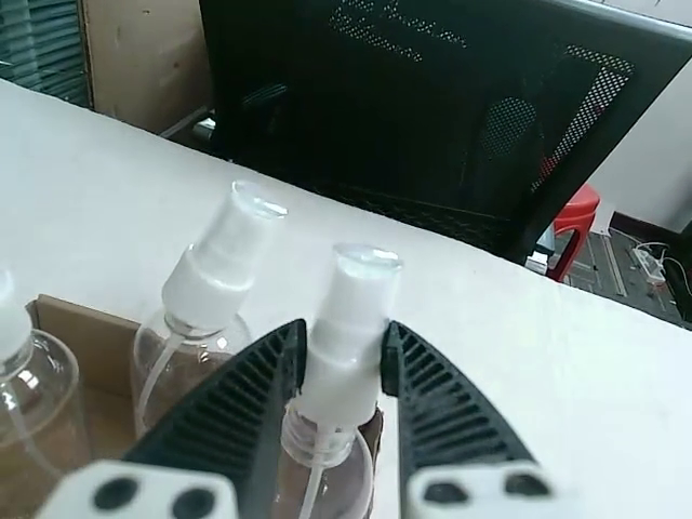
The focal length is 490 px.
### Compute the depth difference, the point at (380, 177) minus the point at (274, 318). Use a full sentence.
Measured from the camera, the point at (380, 177) sits behind the point at (274, 318) by 9.9 in.

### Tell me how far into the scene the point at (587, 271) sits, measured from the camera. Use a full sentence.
From the viewpoint of this photo, the point at (587, 271) is 69.8 in away.

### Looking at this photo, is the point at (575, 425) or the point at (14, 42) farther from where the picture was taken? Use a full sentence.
Of the point at (575, 425) and the point at (14, 42), the camera is farther from the point at (14, 42).

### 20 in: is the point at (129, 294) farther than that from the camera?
no

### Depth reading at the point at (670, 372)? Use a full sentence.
The estimated depth of the point at (670, 372) from the camera is 14.7 in.

